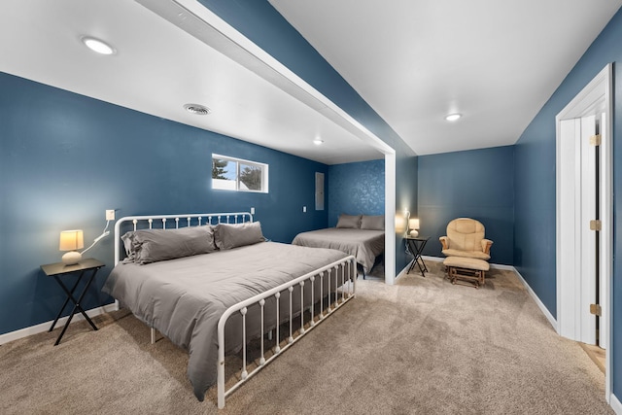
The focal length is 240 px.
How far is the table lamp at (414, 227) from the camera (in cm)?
459.4
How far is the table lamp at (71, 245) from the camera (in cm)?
234.6
